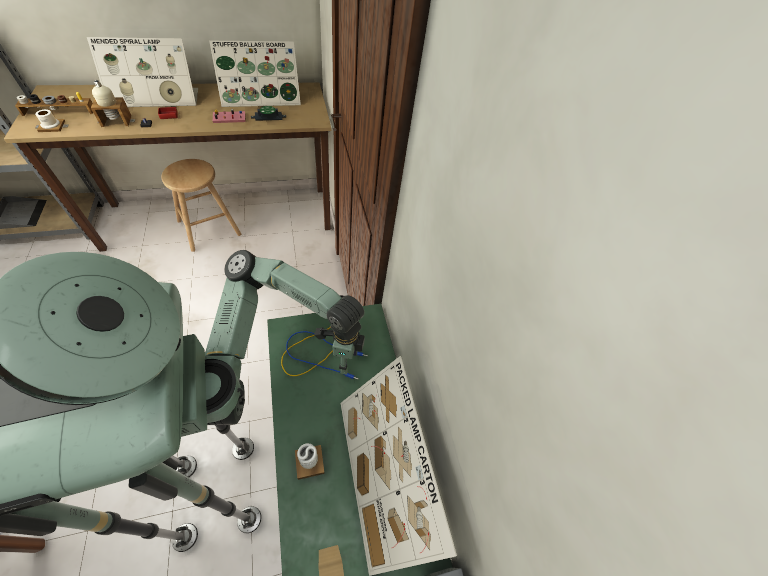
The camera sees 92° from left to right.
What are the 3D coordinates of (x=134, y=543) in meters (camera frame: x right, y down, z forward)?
(-1.009, 1.033, 1.501)

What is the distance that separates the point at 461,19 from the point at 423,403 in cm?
84.7

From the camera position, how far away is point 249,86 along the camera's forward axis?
6.567ft

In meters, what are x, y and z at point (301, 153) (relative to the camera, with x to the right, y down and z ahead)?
(-0.588, -0.959, 2.647)

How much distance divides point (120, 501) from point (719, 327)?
2088mm

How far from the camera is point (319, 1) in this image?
1.963 m

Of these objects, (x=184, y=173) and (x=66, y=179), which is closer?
(x=184, y=173)

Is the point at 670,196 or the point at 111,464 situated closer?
the point at 670,196

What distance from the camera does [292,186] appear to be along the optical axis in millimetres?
2844

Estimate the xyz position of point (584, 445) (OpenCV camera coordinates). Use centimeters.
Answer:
(22.0, 17.3, 40.7)

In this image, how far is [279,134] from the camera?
6.573ft

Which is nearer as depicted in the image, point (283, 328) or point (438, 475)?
point (438, 475)

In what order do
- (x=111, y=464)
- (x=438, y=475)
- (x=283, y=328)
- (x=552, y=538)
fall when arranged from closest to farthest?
(x=552, y=538) < (x=111, y=464) < (x=438, y=475) < (x=283, y=328)

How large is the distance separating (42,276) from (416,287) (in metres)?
0.702

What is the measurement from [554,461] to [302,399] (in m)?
0.801

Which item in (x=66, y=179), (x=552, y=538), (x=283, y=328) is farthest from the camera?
(x=66, y=179)

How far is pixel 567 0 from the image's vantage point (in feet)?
1.153

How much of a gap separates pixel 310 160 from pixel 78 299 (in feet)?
7.734

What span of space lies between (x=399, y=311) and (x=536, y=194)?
0.741 metres

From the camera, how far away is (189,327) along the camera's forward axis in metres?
2.092

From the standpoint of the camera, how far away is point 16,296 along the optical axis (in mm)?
506

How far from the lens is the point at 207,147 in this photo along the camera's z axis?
245.6 centimetres

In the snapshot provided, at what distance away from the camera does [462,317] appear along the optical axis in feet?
2.240
